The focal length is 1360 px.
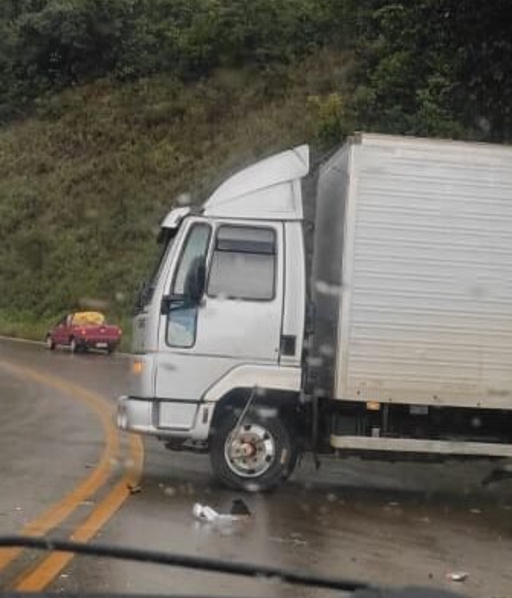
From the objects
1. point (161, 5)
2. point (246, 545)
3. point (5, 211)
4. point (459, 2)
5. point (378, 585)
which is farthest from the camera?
point (5, 211)

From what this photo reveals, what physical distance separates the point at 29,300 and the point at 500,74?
20.4m

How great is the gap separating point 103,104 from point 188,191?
633 centimetres

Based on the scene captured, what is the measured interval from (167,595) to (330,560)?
500 cm

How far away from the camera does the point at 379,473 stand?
42.2ft

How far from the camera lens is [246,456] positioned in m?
11.0

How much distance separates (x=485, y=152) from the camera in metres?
10.8

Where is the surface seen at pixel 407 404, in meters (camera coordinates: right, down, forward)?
(1.23, 0.85, 10.99)

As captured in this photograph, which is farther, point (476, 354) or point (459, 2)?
point (459, 2)

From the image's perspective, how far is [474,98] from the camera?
44.0 feet

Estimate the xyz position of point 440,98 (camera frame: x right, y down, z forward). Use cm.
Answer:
(190, -206, 1378)

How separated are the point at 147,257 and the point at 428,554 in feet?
59.4

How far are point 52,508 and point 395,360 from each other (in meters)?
3.27

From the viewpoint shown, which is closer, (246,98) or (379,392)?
(379,392)

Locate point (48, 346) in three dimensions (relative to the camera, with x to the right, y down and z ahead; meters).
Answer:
(-4.14, 0.93, 27.56)

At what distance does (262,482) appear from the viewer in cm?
1095

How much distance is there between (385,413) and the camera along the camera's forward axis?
1108 cm

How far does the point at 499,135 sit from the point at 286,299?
148 inches

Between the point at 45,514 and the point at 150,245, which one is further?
the point at 150,245

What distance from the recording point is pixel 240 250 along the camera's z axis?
11.2 metres

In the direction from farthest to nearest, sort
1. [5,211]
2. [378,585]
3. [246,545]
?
1. [5,211]
2. [246,545]
3. [378,585]

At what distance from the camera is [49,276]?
31935 millimetres

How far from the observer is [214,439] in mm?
11045
